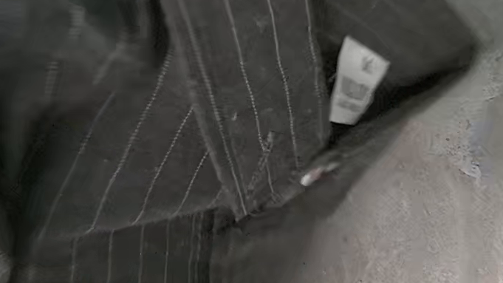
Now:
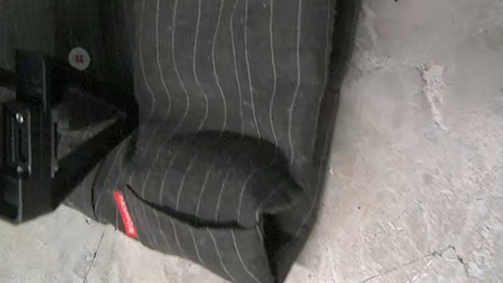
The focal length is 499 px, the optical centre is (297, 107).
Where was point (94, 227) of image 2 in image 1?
out of view
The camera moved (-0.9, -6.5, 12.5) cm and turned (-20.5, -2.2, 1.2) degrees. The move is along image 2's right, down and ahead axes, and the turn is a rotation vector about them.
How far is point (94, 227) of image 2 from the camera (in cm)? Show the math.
Match in image 1: out of view, so can't triangulate
Depth by eye ≈ 29.9 cm
